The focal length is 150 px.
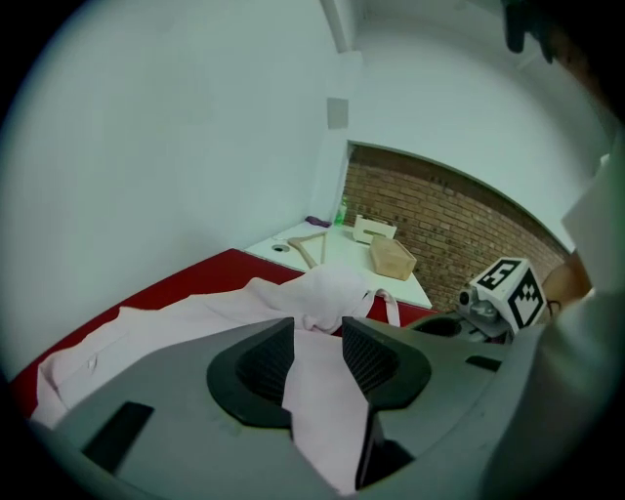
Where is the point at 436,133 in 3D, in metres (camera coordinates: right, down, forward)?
(0.877, -0.834, 0.743)

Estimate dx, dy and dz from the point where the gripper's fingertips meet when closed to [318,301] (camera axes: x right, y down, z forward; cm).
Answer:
(-0.3, 5.6, 17.4)

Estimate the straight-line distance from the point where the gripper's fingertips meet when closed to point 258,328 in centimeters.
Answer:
5.4

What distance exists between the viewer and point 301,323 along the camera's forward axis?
0.715 feet

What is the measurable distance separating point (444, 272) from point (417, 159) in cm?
104.2

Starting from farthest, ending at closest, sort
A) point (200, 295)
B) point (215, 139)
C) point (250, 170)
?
point (250, 170) → point (215, 139) → point (200, 295)

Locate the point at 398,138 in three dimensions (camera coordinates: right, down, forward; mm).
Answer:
(587, -776, 836)

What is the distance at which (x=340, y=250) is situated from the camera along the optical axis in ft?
1.965

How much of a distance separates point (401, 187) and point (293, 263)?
1.117 meters

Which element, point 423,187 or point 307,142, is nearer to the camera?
point 307,142

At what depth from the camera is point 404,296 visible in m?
0.368

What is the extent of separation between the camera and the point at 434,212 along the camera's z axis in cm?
102.9

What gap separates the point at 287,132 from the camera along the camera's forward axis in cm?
52.3

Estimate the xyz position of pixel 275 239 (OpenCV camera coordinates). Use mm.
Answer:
(-161, -27, 574)

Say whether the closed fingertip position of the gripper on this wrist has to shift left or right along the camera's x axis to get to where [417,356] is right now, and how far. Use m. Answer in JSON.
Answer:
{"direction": "right", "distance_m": 0.030}

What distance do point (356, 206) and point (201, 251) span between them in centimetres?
114.5

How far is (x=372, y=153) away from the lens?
104.7 cm

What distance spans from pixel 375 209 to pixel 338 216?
15.54 inches

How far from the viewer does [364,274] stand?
0.449 meters

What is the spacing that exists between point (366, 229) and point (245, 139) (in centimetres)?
61.8

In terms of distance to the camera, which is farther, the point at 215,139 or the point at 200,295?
the point at 215,139

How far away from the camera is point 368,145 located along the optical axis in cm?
95.0

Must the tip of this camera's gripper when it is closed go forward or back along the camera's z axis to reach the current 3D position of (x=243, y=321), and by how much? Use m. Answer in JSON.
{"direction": "forward", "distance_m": 0.090}

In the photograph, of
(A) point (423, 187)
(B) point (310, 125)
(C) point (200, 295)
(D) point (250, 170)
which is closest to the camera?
(C) point (200, 295)

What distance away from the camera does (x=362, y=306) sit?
1.013ft

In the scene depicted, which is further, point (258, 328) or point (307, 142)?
point (307, 142)

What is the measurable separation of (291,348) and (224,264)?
0.344 metres
